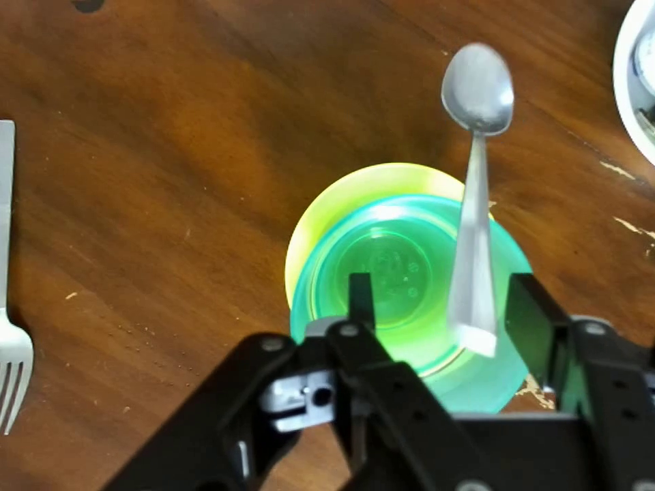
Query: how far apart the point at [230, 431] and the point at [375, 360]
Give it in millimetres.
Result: Roughly 33 mm.
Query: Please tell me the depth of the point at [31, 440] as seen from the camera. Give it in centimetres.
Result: Roughly 31.8 cm.
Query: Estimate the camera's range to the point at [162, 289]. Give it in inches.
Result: Roughly 12.4 in.
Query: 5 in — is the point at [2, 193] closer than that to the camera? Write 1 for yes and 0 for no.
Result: 0
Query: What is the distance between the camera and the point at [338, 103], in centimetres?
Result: Roughly 30.9 cm.
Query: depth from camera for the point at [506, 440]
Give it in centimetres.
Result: Roughly 8.8 cm.
